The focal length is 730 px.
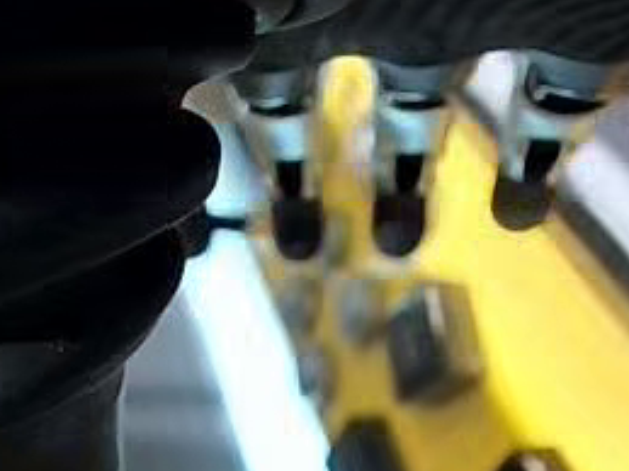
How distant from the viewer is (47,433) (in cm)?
6.1

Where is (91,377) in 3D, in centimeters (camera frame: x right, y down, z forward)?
(-1.9, 1.2, 6.2)

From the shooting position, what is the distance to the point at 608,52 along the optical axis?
100mm

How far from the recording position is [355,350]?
89.6cm

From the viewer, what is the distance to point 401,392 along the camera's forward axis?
73.9 centimetres

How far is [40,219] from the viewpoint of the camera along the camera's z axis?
0.054 meters

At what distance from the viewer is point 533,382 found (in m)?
0.636

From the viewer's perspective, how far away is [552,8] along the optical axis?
9.3 cm

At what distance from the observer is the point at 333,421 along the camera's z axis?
924mm

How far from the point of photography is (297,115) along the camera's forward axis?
5.32 inches
